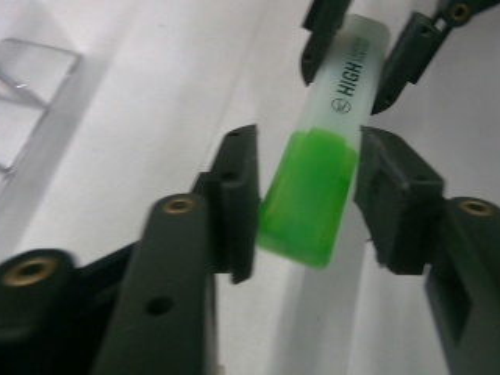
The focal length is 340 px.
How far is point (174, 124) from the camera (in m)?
0.187
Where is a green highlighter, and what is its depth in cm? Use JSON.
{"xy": [303, 205], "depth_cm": 9.9}
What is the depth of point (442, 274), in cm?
7.9
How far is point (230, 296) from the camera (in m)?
0.153
